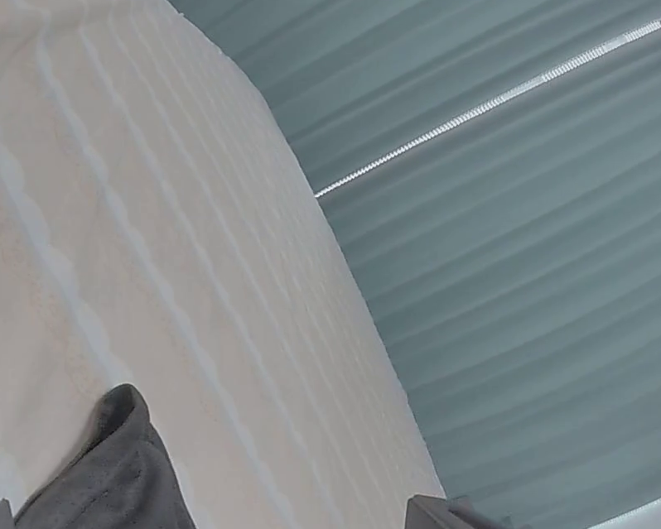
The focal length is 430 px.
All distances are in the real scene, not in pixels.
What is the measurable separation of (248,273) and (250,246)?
0.05 metres

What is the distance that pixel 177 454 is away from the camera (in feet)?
0.61

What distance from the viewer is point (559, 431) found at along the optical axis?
153.2 centimetres

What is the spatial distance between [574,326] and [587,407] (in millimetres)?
326

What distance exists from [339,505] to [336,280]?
0.56m

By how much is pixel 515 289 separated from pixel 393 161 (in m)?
0.59

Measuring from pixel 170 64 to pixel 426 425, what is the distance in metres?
1.49

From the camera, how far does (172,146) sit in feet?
1.16

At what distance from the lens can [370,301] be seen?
1.53 meters

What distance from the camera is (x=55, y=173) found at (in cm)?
18.5

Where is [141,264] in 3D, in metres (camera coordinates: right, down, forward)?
(-0.106, -0.001, 0.227)

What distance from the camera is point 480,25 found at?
135.9cm

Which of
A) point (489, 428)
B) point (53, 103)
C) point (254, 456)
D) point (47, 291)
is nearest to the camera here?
point (47, 291)

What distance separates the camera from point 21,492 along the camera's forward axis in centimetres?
10.0

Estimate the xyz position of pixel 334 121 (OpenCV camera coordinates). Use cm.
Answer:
(2.5, -48.3, 145.1)

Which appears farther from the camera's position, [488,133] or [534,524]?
[534,524]

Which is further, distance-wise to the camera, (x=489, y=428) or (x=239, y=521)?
(x=489, y=428)

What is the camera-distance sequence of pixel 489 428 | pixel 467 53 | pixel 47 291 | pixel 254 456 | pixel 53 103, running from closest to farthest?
pixel 47 291 < pixel 53 103 < pixel 254 456 < pixel 467 53 < pixel 489 428

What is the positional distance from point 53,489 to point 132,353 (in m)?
0.09

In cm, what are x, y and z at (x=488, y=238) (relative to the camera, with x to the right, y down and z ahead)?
(52.9, -8.8, 146.0)

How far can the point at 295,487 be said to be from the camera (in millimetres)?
291

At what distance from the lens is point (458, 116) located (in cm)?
140.9

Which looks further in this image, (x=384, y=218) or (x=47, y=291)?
(x=384, y=218)
